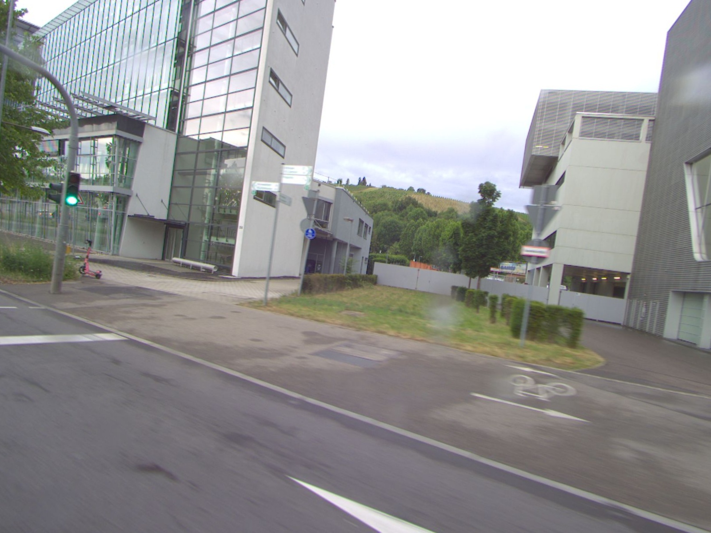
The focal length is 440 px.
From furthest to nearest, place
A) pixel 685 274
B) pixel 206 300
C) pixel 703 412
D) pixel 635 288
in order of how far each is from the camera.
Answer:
pixel 635 288, pixel 685 274, pixel 206 300, pixel 703 412

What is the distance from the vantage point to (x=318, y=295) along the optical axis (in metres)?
18.6

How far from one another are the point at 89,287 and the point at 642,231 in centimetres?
3832

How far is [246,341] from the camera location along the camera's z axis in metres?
8.10

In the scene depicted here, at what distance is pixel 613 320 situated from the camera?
36568mm

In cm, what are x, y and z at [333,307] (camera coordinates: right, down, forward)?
(-72, 132, 1461)

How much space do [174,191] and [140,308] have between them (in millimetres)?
24078

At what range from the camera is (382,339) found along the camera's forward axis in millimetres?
9637

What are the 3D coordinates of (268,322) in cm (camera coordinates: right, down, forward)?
(-202, 126, 1021)

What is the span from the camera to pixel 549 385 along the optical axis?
7.03 m

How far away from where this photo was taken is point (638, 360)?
499 inches

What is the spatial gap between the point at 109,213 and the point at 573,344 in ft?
95.0

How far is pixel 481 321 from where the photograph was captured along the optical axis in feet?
55.7

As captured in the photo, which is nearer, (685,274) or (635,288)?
(685,274)

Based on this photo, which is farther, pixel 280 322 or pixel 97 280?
pixel 97 280

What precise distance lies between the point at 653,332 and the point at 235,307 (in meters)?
30.2

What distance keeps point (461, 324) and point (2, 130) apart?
61.8 ft

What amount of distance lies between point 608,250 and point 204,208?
33.2m

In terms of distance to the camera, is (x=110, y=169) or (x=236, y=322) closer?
(x=236, y=322)

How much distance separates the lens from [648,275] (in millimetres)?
32730

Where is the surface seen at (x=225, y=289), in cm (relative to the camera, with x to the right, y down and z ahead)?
(-503, 87, 1704)

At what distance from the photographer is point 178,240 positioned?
32868 millimetres

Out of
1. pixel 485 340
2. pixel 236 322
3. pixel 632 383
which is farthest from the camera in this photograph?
pixel 485 340
